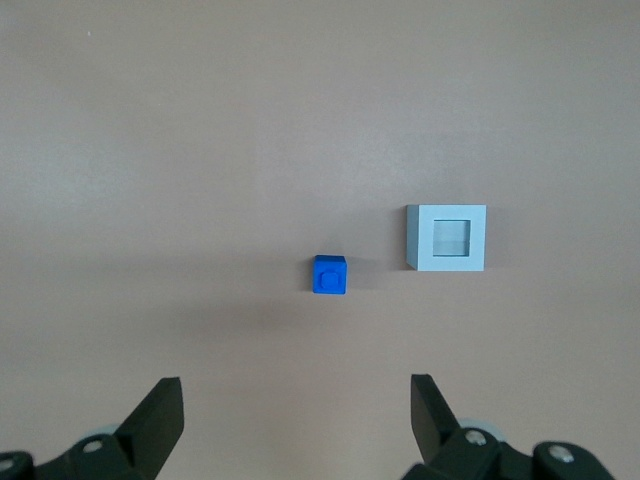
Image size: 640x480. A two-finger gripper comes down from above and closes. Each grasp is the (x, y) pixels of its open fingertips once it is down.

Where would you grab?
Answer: [[307, 275], [352, 276]]

